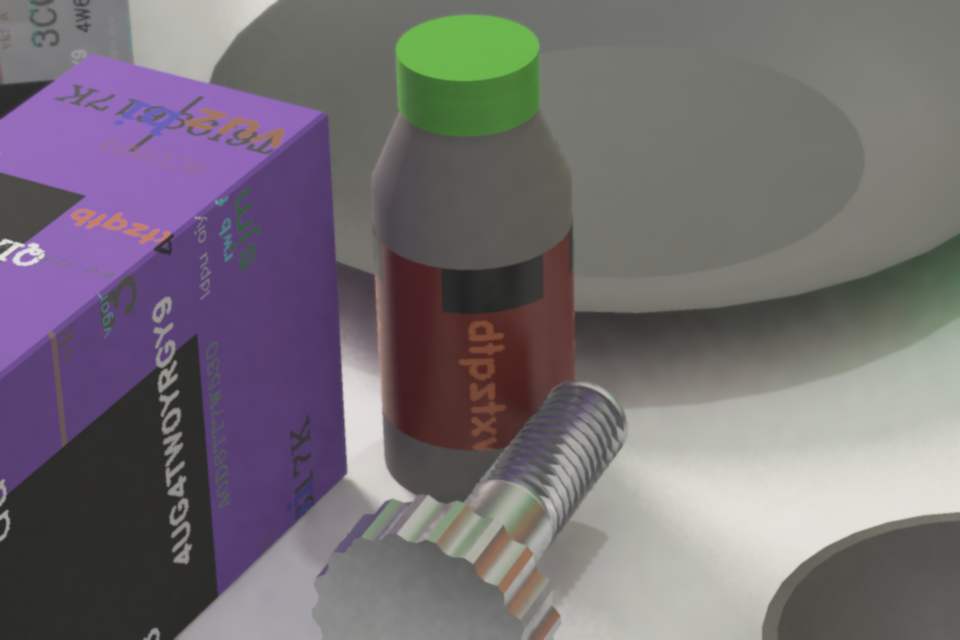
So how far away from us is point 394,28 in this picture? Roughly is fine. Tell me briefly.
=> Looks like 97 centimetres.
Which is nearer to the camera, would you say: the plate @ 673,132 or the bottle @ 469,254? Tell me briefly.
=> The bottle, by the look of it.
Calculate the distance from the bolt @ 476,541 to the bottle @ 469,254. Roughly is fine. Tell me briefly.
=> Estimated: 8 centimetres.
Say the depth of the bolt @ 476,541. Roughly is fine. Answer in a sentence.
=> That's 71 centimetres.
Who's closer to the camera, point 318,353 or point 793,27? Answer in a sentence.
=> Point 318,353 is closest.
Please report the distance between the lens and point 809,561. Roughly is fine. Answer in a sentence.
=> It's about 73 centimetres away.
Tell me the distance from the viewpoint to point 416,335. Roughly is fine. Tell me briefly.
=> About 78 centimetres from the camera.
